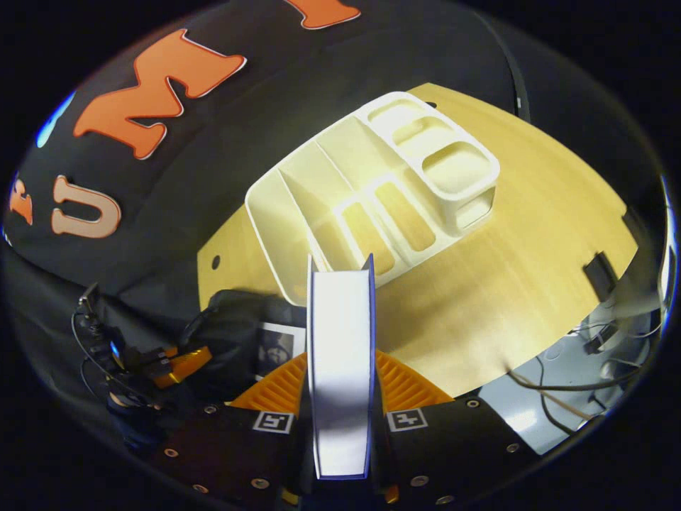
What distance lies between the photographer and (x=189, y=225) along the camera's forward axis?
2.181 ft

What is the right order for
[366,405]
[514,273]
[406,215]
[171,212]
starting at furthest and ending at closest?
[171,212], [406,215], [514,273], [366,405]

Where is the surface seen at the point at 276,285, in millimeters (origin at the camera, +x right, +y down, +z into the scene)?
(-149, 79, 508)

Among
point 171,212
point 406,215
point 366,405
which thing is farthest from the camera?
point 171,212

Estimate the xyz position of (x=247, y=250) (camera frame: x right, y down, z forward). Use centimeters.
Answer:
(-26.9, -1.6, 61.5)

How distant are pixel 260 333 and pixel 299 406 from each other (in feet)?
1.341

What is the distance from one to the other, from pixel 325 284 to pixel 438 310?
0.254m

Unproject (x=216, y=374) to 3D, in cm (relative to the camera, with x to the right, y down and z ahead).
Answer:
(-21.3, 23.0, 29.5)

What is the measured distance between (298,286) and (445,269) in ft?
0.753

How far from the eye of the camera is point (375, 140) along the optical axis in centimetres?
33.6

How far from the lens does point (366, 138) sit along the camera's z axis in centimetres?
33.9

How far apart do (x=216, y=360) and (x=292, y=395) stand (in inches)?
12.78

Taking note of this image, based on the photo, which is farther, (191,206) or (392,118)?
(191,206)

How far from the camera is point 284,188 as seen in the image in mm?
386

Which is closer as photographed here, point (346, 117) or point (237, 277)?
point (346, 117)

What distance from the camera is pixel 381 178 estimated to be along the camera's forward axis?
1.434 ft

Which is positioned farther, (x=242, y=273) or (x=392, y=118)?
(x=242, y=273)

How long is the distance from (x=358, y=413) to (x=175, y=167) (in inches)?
26.08

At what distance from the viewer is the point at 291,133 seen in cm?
52.5

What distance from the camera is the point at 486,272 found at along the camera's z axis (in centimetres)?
28.8

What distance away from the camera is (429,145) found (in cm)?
25.4

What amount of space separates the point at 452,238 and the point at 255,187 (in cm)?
34.4

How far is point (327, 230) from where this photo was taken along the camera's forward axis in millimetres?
475
